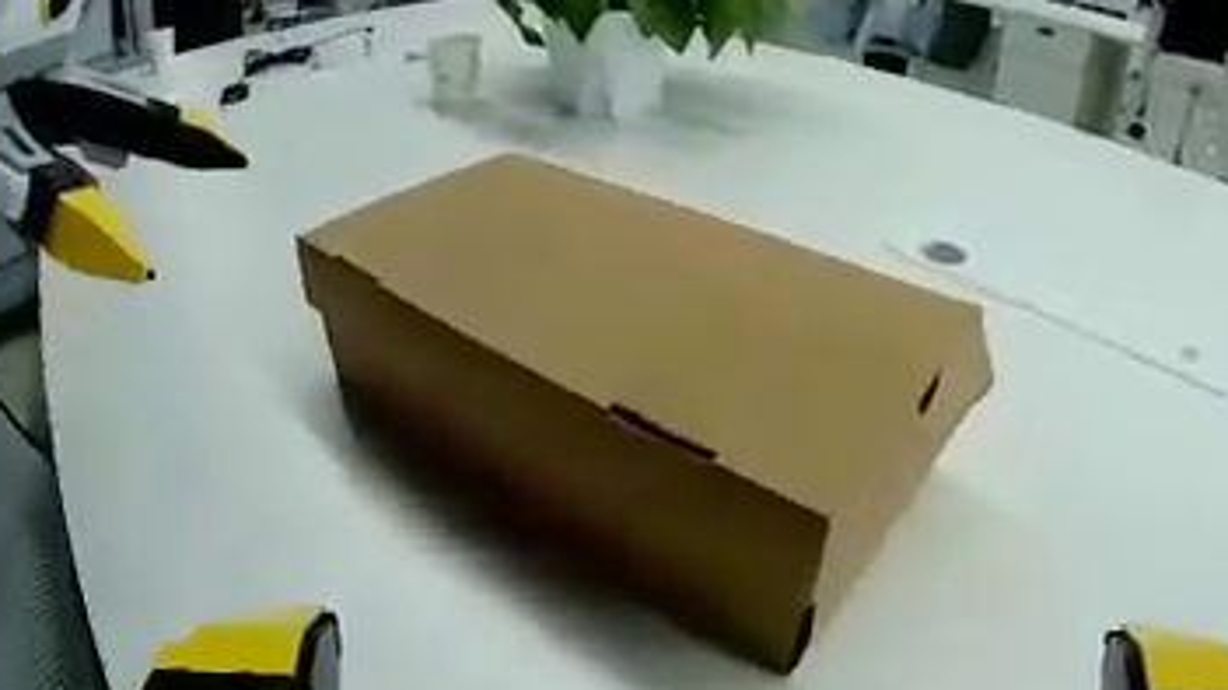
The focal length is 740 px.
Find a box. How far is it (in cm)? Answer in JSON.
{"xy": [704, 401], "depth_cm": 24.1}
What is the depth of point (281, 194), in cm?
60.5
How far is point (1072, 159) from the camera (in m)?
0.86
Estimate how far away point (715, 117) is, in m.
0.86
